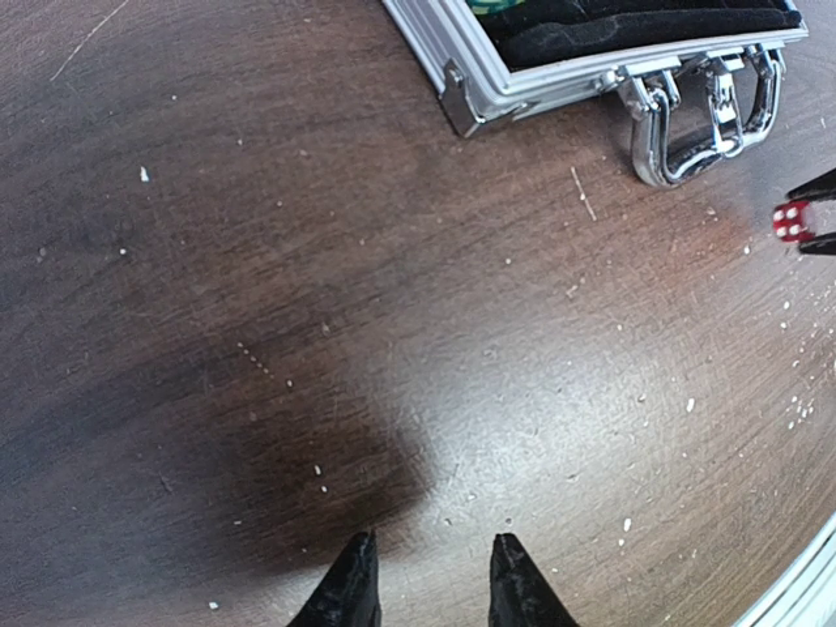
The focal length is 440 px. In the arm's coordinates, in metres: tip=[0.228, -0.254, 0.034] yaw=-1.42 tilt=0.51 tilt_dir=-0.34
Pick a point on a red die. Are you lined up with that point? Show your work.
Red die: at (790, 225)
Spot straight below the gripper: (409, 512)
Error right in the image: about 0.152 m
Error up in the image: about 0.096 m
Image right, in the arm's axes = (cos(yaw), sin(yaw)) = (cos(-1.42), sin(-1.42)) = (0.150, -0.989)
Image up, in the arm's axes = (-sin(yaw), cos(yaw)) = (0.989, 0.150)
Move = error right * image right + error up * image up = 0.152 * (0.150, -0.989) + 0.096 * (0.989, 0.150) = (0.118, -0.136) m
Target = tip + move = (0.228, -0.254) + (0.118, -0.136) = (0.346, -0.390) m
Length of the move = sqrt(0.118^2 + (-0.136)^2) = 0.180 m
Lined up (within 0.02 m)? 0.180 >= 0.02, so no
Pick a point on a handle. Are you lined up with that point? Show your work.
Handle: at (651, 97)
Spot straight below the gripper: (409, 512)
Error right in the image: about 0.063 m
Error up in the image: about 0.121 m
Image right, in the arm's axes = (cos(yaw), sin(yaw)) = (cos(-1.42), sin(-1.42)) = (0.150, -0.989)
Image up, in the arm's axes = (-sin(yaw), cos(yaw)) = (0.989, 0.150)
Move = error right * image right + error up * image up = 0.063 * (0.150, -0.989) + 0.121 * (0.989, 0.150) = (0.129, -0.044) m
Target = tip + move = (0.228, -0.254) + (0.129, -0.044) = (0.357, -0.298) m
Length of the move = sqrt(0.129^2 + (-0.044)^2) = 0.136 m
Lined up (within 0.02 m)? 0.136 >= 0.02, so no
